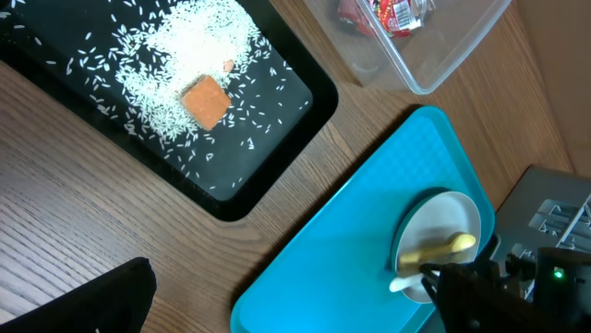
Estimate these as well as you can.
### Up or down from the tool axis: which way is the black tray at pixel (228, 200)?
To aim directly at the black tray at pixel (228, 200), the end effector must shift, in its own frame, down.

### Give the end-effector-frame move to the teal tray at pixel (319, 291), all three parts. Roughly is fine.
Should be 31 mm to the right, 262 mm down and 224 mm forward.

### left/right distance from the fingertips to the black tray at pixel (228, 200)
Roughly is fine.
It's 76 mm to the left.

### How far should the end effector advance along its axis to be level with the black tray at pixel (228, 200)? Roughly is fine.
Still 214 mm.

